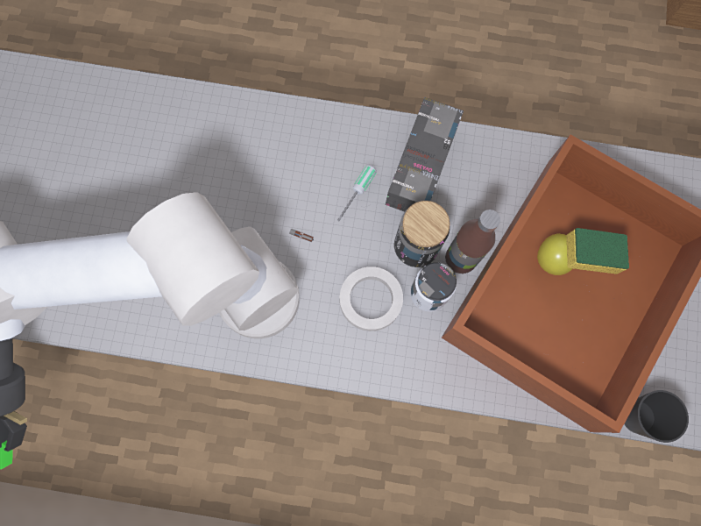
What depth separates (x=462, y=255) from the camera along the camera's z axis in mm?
1098

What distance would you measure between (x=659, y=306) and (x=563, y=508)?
31.93 inches

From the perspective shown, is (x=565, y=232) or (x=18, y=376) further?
(x=565, y=232)

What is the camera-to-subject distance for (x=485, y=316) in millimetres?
1177

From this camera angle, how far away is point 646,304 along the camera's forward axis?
1189 mm

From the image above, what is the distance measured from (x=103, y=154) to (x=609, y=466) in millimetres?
1461

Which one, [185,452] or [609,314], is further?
[185,452]

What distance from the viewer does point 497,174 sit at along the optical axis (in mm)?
1246

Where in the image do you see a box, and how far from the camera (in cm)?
(424,154), 117.6 cm

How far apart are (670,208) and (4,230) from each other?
3.419ft

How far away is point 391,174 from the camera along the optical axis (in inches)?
48.86

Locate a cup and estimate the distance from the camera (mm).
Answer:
(659, 416), 1125 mm

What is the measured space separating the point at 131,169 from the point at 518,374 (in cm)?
78.5

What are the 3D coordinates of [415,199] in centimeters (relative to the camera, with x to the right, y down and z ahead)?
(11.4, -11.1, 115.6)

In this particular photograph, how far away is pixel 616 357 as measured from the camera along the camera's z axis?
45.85 inches

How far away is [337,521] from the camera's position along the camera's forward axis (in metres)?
1.703

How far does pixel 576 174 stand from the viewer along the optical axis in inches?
47.82

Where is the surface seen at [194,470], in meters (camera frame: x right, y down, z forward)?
(-0.409, 0.542, 1.725)

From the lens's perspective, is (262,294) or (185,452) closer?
(262,294)

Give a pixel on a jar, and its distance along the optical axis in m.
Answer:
(421, 233), 1.064 m
